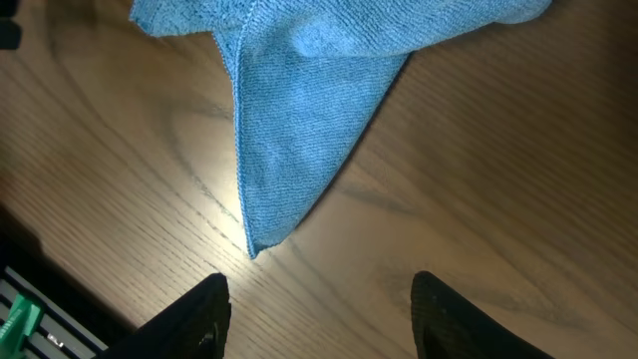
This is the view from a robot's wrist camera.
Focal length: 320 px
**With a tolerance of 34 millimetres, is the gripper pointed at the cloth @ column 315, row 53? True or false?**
false

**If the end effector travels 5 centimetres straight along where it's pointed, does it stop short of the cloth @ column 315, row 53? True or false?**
true

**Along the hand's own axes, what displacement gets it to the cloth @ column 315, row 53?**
1 millimetre left / 60 millimetres up / 111 millimetres forward

